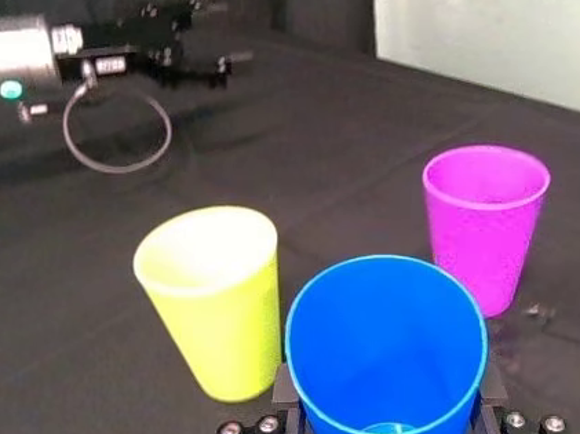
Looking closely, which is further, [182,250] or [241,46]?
[241,46]

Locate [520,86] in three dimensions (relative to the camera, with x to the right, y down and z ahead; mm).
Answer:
(371, -212, 847)

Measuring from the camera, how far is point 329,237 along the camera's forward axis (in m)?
0.384

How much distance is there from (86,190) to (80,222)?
0.051 meters

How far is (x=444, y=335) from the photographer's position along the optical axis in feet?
0.580

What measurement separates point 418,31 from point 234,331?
885mm

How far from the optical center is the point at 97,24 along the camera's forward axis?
465 mm

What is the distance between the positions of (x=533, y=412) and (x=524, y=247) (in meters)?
0.083

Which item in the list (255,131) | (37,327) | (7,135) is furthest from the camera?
(7,135)

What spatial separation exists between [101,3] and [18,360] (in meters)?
0.672

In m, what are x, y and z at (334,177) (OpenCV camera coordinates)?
(0.038, -0.033, 0.458)

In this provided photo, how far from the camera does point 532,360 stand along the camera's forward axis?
0.875 ft

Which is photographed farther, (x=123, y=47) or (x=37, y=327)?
(x=123, y=47)

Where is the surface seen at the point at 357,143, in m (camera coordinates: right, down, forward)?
(0.064, -0.068, 0.504)

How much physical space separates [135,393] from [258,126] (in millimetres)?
337

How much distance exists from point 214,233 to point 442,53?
0.810 metres

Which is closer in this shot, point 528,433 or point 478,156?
point 528,433

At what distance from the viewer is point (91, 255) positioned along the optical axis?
40.5cm

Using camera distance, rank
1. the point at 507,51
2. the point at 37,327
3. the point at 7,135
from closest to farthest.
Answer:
the point at 37,327
the point at 7,135
the point at 507,51

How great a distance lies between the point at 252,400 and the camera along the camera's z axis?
0.274 meters

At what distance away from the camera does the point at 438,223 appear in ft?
0.903

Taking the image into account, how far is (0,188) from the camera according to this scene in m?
0.513

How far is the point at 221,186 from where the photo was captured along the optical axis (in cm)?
46.7
